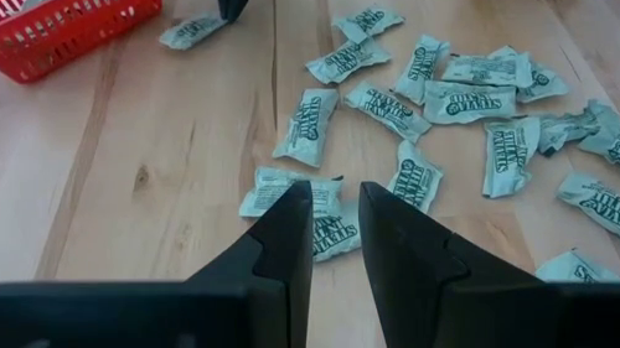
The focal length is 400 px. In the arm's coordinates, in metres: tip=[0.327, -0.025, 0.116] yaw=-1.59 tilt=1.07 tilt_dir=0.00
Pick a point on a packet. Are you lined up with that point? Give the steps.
Packet: pixel (616, 213)
Spot straight below the gripper: (331, 319)
Error right in the picture ~ 0.152 m
Error up in the picture ~ 0.046 m
Picture right, in the arm's axes = (cos(yaw), sin(yaw)) = (cos(-1.59), sin(-1.59)) = (-0.019, -1.000)
Picture up, in the arm's axes = (-sin(yaw), cos(yaw)) = (1.000, -0.019)
Move = error right * picture right + error up * picture up = 0.152 * (-0.019, -1.000) + 0.046 * (1.000, -0.019) = (0.043, -0.153) m
Goal = tip + move = (0.327, -0.025) + (0.043, -0.153) = (0.370, -0.178) m
Distance to move = sqrt(0.043**2 + (-0.153)**2) = 0.159 m
Lined up (within 0.02 m)? 0.159 >= 0.02, so no
